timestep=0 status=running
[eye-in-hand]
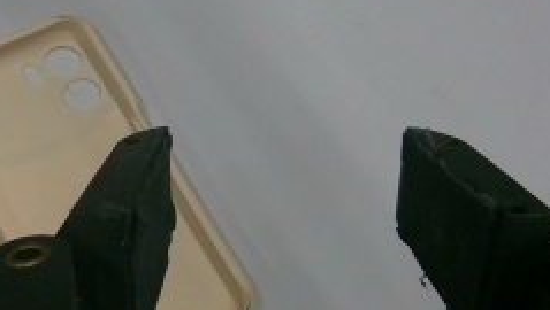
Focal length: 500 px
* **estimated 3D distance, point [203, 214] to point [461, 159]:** 0.151 m
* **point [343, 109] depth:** 0.257 m
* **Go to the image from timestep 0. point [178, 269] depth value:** 0.211 m
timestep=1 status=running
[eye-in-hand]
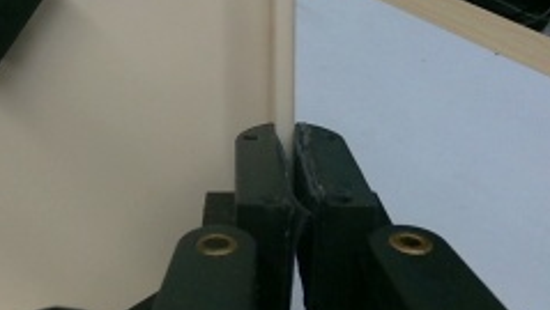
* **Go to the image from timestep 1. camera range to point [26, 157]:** 0.105 m
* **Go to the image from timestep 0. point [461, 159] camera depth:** 0.083 m
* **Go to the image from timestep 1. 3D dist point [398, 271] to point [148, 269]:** 0.067 m
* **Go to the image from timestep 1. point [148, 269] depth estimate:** 0.114 m
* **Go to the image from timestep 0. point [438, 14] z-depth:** 0.294 m
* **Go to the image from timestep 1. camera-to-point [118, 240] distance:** 0.112 m
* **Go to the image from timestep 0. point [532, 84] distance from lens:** 0.288 m
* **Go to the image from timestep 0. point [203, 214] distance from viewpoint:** 0.219 m
